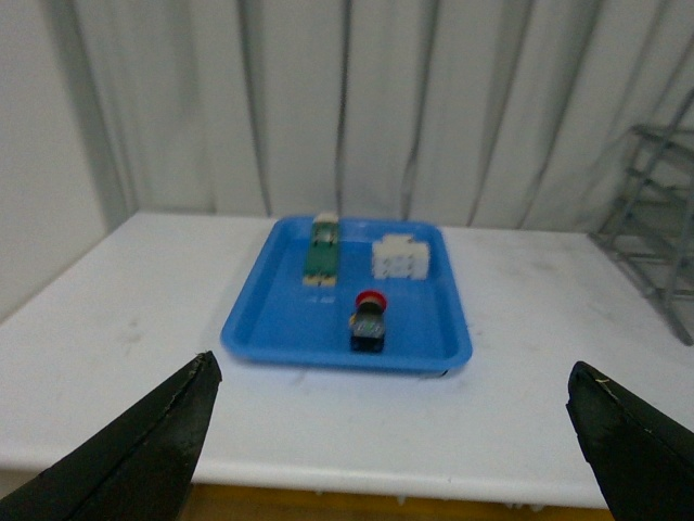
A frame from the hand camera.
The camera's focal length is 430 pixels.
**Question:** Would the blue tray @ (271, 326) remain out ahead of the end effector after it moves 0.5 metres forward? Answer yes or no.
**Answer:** No.

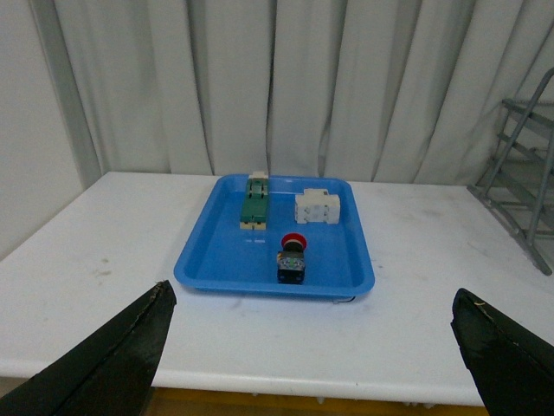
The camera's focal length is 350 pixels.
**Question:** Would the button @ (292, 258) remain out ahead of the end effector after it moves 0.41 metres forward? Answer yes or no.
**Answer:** No.

